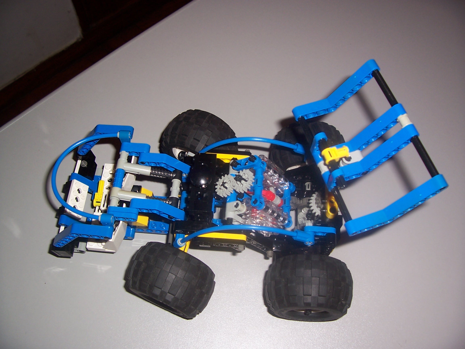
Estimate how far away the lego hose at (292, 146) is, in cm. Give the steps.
Edge pixels: (204, 148), (304, 149)
Actual size: about 8.0 cm
Size in the image = sqrt((304 - 204)^2 + (149 - 148)^2) = 100 px
Focal length: about 460 px
Depth = focal length * actual size / size in the image = 460 * 8.0 / 100 = 36.8 cm
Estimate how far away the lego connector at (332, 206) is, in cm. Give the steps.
Edge pixels: (331, 192), (331, 219)
Actual size: about 2.0 cm
Size in the image = 219 - 192 = 27 px
Depth = focal length * actual size / size in the image = 460 * 2.0 / 27 = 34.1 cm
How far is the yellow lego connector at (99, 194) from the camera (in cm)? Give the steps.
Edge pixels: (102, 180), (95, 206)
Actual size: about 2.4 cm
Size in the image = sqrt((102 - 95)^2 + (206 - 180)^2) = 27 px
Depth = focal length * actual size / size in the image = 460 * 2.4 / 27 = 40.9 cm
